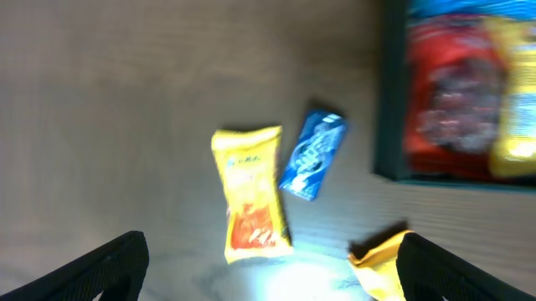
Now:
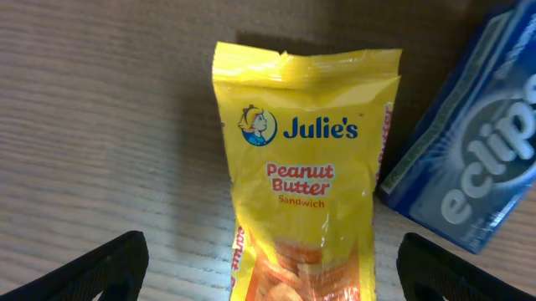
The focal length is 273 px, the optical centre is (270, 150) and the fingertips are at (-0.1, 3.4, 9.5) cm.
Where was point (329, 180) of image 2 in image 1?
[254, 176]
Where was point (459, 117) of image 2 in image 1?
[292, 151]
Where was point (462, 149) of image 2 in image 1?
[294, 162]
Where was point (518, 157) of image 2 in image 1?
[313, 163]
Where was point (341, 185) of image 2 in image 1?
[256, 180]
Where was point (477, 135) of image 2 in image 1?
[298, 157]
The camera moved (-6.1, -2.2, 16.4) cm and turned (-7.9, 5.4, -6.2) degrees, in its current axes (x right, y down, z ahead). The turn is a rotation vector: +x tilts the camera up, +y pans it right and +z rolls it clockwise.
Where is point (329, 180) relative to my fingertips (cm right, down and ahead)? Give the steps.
In image 1: (254, 176)
Lens distortion: small
With the camera's turn undone = (254, 176) rotated by (7.9, -5.4, 6.2) degrees = (227, 135)
Disparity in x = 227 - 329 = -102 px
Pixels from centre = 227 - 270 = -43 px
Depth = (focal length * move right - pixels from centre * move ahead) / disparity = (273 * (-6.1) - (-43) * 16.4) / (-102) = (-1665.3 - (-705.2)) / (-102) = -960.1 / (-102) = 9.4 cm
Right of the camera = (x - centre x) * depth / focal length = (329 - 270) * 9.4 / 273 = 2.0 cm
Down from the camera = (y - centre y) * depth / focal length = (180 - 150) * 9.4 / 273 = 1.0 cm
Offset = (right, down, depth) - fingertips = (2.0, 1.0, 9.4) - (-0.1, 3.4, 9.5) = (2.1, -2.4, -0.1) cm
Would the fingertips close on that exact spot? no
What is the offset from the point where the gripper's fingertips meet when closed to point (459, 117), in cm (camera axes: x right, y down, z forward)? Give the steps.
In image 1: (292, 151)
Lens distortion: small
With the camera's turn undone = (292, 151) rotated by (7.9, -5.4, 6.2) degrees = (268, 114)
Disparity in x = 268 - 459 = -191 px
Pixels from centre = 268 - 270 = -2 px
Depth = (focal length * move right - pixels from centre * move ahead) / disparity = (273 * (-6.1) - (-2) * 16.4) / (-191) = (-1665.3 - (-32.8)) / (-191) = -1632.5 / (-191) = 8.5 cm
Right of the camera = (x - centre x) * depth / focal length = (459 - 270) * 8.5 / 273 = 5.9 cm
Down from the camera = (y - centre y) * depth / focal length = (117 - 150) * 8.5 / 273 = -1.0 cm
Offset = (right, down, depth) - fingertips = (5.9, -1.0, 8.5) - (-0.1, 3.4, 9.5) = (6.0, -4.4, -1.0) cm
Would the fingertips close on that exact spot? no
